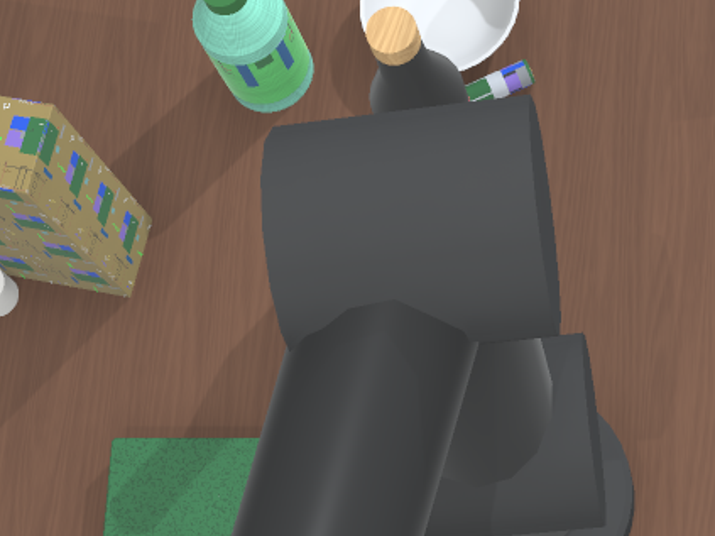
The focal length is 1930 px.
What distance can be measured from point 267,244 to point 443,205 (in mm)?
78

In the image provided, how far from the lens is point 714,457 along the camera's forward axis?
1238 millimetres

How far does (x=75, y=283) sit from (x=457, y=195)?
0.58 metres

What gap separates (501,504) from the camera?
1045 mm

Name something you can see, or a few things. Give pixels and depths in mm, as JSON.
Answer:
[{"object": "battery", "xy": [501, 82], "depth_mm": 1328}, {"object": "bottle", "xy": [252, 39], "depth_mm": 1278}]

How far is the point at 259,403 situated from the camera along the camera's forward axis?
1.31 meters

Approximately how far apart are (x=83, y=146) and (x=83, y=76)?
0.651 ft

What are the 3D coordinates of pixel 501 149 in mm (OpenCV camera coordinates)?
(62, -51, 826)

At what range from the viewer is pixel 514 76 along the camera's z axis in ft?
4.36

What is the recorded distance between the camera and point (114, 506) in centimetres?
127.7

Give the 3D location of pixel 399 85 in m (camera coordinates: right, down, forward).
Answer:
(0.025, -0.109, 1.156)

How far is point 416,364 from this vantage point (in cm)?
83.8

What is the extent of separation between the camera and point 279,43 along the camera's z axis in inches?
51.07

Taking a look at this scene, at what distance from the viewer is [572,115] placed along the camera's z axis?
1329 millimetres
